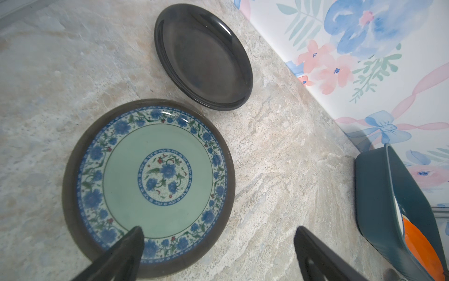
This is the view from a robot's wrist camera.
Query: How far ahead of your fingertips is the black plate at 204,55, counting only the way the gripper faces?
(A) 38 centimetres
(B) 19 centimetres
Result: (B) 19 centimetres
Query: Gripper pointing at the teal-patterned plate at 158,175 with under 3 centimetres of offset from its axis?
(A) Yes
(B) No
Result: (B) No
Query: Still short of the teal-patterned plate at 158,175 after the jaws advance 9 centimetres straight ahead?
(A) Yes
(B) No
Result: (B) No
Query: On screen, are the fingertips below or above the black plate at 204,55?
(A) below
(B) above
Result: (A) below
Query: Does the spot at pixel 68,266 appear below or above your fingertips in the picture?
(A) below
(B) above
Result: (A) below
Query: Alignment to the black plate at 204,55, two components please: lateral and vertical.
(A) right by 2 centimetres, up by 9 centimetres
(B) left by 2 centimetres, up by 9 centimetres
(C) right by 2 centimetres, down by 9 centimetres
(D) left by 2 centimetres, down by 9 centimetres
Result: (B) left by 2 centimetres, up by 9 centimetres
